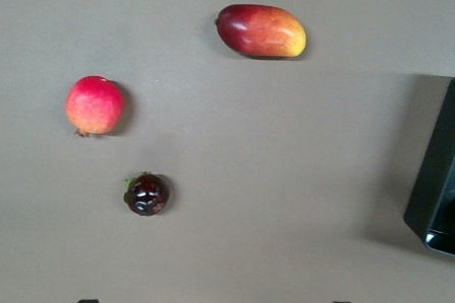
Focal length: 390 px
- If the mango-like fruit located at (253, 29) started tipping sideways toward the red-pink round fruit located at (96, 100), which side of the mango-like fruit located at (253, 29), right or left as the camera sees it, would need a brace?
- Left.
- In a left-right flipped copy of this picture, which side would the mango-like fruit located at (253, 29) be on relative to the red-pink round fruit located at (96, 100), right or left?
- Left.
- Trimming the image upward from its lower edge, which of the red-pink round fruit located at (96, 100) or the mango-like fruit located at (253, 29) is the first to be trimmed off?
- The red-pink round fruit.
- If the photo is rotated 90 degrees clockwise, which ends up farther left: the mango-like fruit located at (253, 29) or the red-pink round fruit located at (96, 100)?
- The red-pink round fruit.
